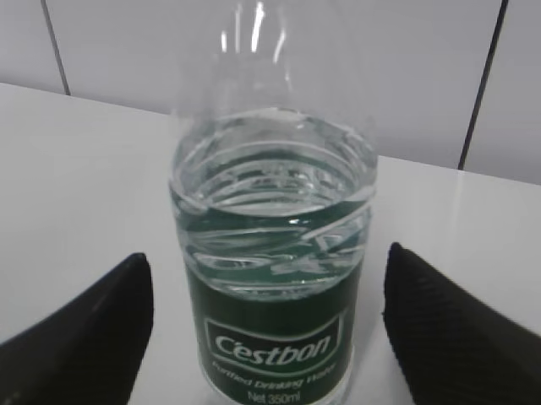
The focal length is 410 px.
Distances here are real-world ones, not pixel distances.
- Measure how far the spot at pixel 287,18 and the spot at pixel 423,292 are from each other. No need to be exact.
- 29 cm
- Nearer to camera: the spot at pixel 122,272, or the spot at pixel 193,96?
- the spot at pixel 122,272
- For the spot at pixel 29,106 and the spot at pixel 191,34, whose distance to the camera is larger?
- the spot at pixel 29,106
